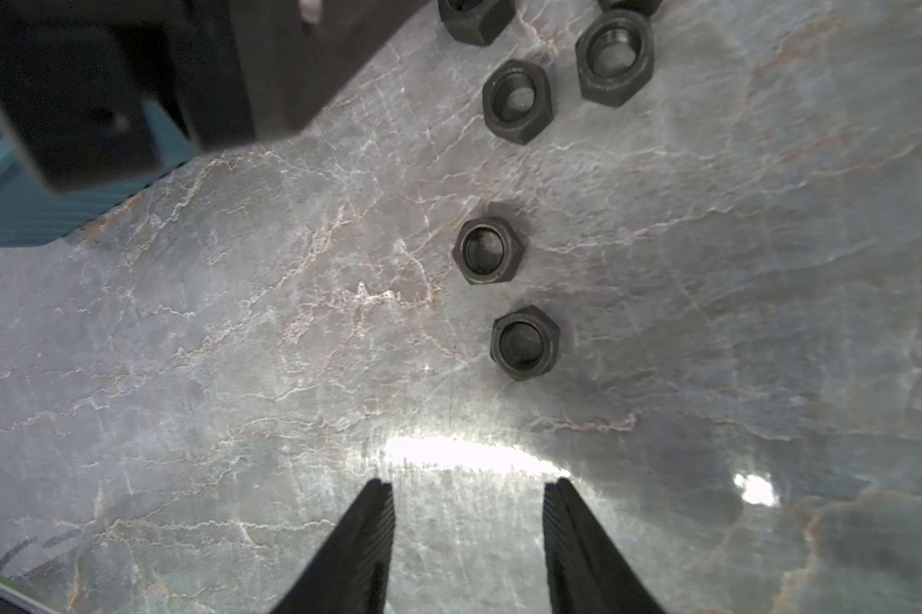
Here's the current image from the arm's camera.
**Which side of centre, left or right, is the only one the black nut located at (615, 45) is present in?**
right

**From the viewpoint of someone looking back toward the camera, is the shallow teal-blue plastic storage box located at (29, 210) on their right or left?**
right

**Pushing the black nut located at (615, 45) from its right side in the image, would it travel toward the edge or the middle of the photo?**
the middle

